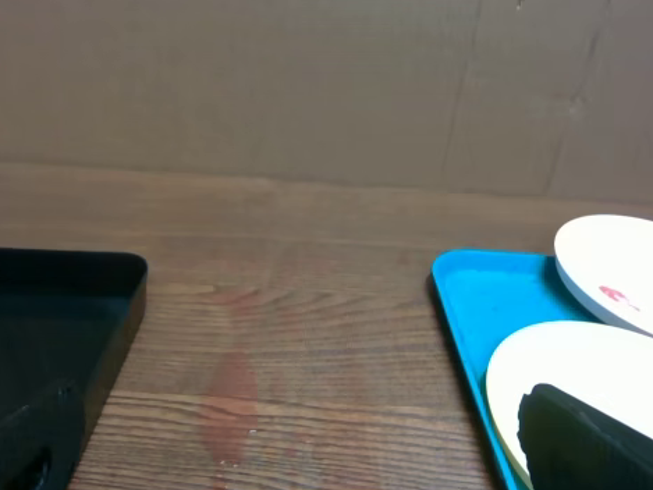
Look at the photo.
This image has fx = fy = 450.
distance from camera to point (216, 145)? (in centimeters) 60 centimeters
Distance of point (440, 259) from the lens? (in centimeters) 43 centimeters
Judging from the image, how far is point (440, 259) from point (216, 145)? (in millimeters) 340 millimeters
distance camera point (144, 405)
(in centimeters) 28 centimeters
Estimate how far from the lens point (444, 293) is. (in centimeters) 40 centimeters
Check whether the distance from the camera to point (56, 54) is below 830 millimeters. yes
